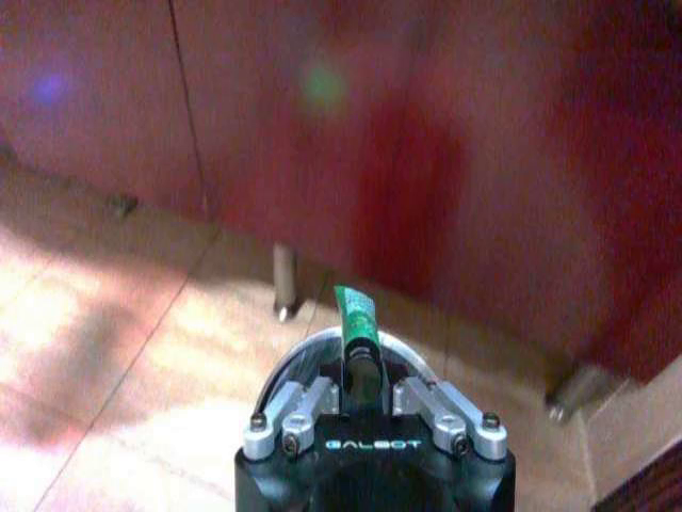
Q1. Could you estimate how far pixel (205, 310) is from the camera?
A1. 80.9 cm

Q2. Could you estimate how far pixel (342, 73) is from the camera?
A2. 44.4 cm

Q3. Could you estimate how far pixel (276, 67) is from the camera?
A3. 46.3 cm

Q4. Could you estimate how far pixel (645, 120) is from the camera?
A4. 38.2 cm

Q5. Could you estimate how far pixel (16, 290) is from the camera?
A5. 78.6 cm

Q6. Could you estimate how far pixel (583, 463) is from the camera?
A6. 70.6 cm

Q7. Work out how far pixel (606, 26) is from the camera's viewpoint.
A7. 34.9 cm

